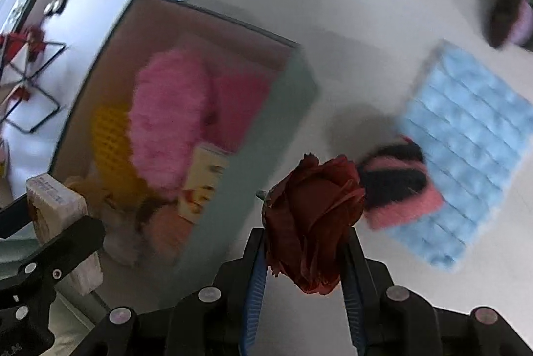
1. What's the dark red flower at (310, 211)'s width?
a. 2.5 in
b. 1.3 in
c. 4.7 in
b.
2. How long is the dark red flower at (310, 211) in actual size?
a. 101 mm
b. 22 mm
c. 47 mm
c.
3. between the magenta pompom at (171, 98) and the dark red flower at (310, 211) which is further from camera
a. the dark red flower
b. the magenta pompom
b.
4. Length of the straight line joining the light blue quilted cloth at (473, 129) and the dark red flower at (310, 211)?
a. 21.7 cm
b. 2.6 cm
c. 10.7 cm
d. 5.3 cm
a.
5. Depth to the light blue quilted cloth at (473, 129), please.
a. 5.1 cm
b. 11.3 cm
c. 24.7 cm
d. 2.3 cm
c.
